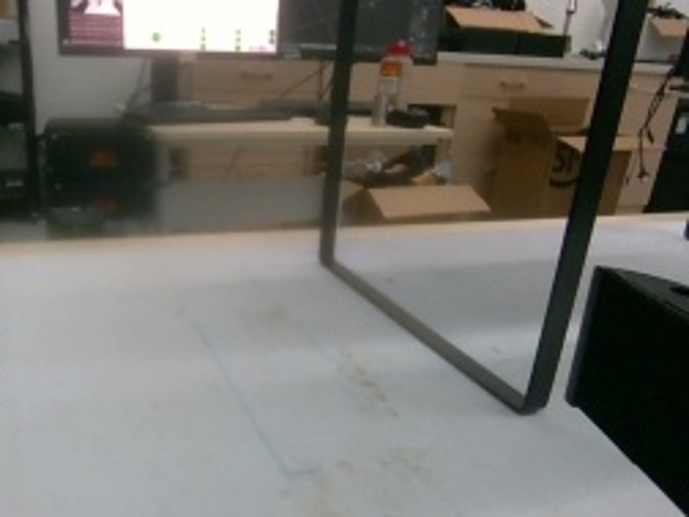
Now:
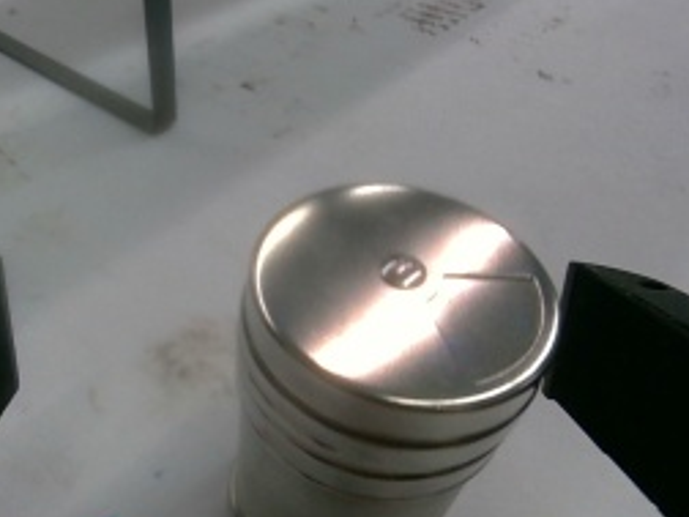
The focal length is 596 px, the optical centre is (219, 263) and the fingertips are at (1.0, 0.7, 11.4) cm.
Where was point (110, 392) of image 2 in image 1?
out of view
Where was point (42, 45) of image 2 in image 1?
[416, 312]
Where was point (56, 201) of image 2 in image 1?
[420, 442]
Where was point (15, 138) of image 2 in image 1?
[386, 378]
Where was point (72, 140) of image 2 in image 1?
[438, 396]
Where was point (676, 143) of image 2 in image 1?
out of view
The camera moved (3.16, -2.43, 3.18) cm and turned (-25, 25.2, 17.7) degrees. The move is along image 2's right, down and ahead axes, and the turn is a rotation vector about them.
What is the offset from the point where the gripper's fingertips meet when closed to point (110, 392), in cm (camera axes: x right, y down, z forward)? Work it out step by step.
Same point in image 1: out of view, so can't triangulate
Depth by eye ≈ 15.8 cm
Right of the camera = (x − centre x) × depth ÷ focal length = (110 − 219) × 15.8 ÷ 596 = -2.9 cm
Down from the camera = (y − centre y) × depth ÷ focal length = (392 − 263) × 15.8 ÷ 596 = 3.4 cm
From the fingertips = (right, down, depth) − fingertips = (-2.9, 3.4, 15.8) − (1.0, 0.7, 11.4) = (-3.9, 2.7, 4.4) cm
Would the fingertips close on that exact spot? no
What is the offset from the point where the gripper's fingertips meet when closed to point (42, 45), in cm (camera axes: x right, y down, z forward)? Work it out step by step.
Same point in image 1: (416, 312)
Lens distortion: small
Without the rotation = (416, 312) rotated by (25, -25.2, -17.7) degrees = (114, 22)
Disparity in x = 114 − 42 = 72 px
Pixels from centre = 114 − 219 = -105 px
Depth = (focal length × move right − pixels from centre × move ahead) ÷ disparity = (596 × 3.16 − (-105) × 3.18) ÷ 72 = (1883.36 − (-333.9)) ÷ 72 = 2217.26 ÷ 72 = 30.8 cm
Right of the camera = (x − centre x) × depth ÷ focal length = (42 − 219) × 30.8 ÷ 596 = -9.1 cm
Down from the camera = (y − centre y) × depth ÷ focal length = (45 − 263) × 30.8 ÷ 596 = -11.3 cm
From the fingertips = (right, down, depth) − fingertips = (-9.1, -11.3, 30.8) − (1.0, 0.7, 11.4) = (-10.1, -12.0, 19.4) cm
Would the fingertips close on that exact spot? no
